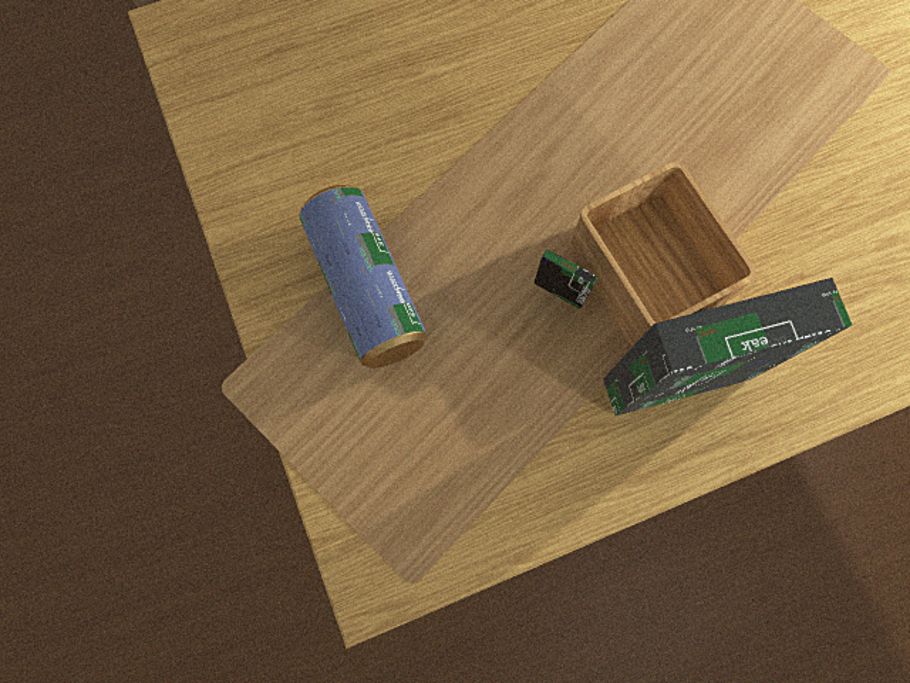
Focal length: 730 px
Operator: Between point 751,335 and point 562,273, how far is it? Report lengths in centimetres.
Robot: roughly 15.5 cm
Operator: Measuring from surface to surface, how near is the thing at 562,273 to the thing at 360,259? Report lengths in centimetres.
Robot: roughly 9.6 cm
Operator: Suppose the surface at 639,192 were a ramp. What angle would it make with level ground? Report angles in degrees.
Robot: roughly 89°
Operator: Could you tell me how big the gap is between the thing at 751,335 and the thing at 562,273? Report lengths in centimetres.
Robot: roughly 5.7 cm
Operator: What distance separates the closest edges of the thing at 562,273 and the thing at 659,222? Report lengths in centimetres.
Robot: roughly 1.4 cm
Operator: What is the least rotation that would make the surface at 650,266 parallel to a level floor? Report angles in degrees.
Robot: roughly 0°
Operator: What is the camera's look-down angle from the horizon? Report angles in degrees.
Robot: roughly 75°
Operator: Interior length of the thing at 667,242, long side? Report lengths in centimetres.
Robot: roughly 9.8 cm
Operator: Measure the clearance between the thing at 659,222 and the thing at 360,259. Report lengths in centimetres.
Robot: roughly 13.6 cm
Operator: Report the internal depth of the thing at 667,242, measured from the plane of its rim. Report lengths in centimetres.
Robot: roughly 5.2 cm
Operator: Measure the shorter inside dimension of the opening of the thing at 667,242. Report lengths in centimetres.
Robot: roughly 8.2 cm
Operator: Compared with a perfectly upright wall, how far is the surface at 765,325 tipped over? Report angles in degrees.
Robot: roughly 90°
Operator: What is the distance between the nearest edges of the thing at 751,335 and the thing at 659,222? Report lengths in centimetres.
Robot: roughly 1.5 cm
